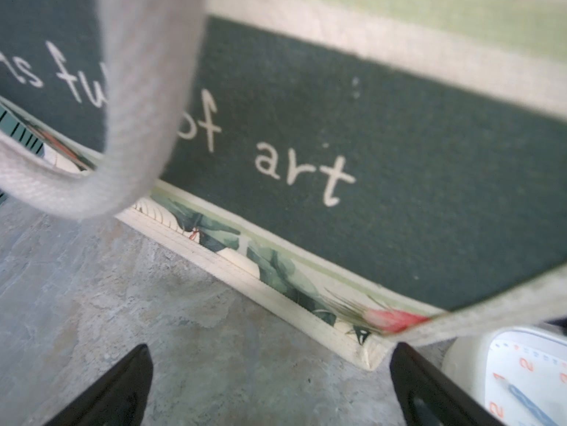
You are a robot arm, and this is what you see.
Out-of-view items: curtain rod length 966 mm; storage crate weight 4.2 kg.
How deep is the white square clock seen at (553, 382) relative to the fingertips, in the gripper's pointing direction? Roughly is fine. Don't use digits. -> nine millimetres
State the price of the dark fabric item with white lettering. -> The photo can't tell you what the fabric item cost.
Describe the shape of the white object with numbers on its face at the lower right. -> Square with rounded corners
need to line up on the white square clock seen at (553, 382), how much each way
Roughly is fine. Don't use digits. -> right: one hundred thirty-seven millimetres / down: thirty-five millimetres
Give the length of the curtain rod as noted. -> 966 mm
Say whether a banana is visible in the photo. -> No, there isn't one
